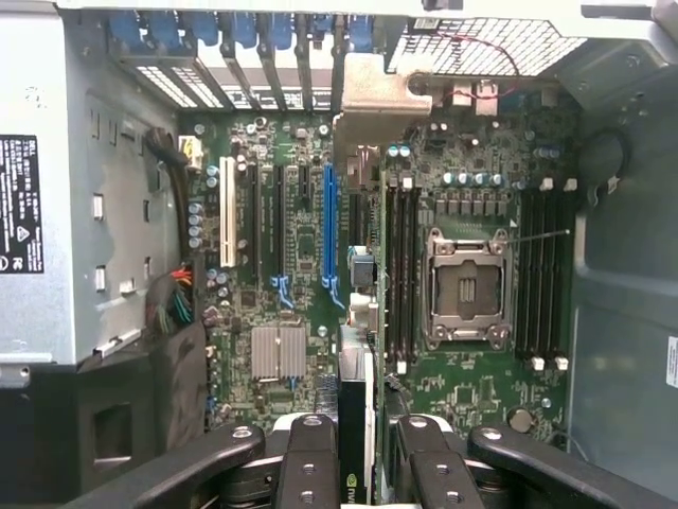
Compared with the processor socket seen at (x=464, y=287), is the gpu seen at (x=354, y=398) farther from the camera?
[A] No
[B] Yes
A
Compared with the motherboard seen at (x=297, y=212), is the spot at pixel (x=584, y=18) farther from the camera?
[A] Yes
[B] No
B
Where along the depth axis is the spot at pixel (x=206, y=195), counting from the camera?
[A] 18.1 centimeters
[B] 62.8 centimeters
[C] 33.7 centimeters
C
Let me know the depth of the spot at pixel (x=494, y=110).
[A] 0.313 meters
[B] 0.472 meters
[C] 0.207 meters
A
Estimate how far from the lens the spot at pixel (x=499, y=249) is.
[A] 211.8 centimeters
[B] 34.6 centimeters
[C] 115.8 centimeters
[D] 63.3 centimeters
B
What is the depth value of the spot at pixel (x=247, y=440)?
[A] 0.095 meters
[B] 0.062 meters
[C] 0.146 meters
A
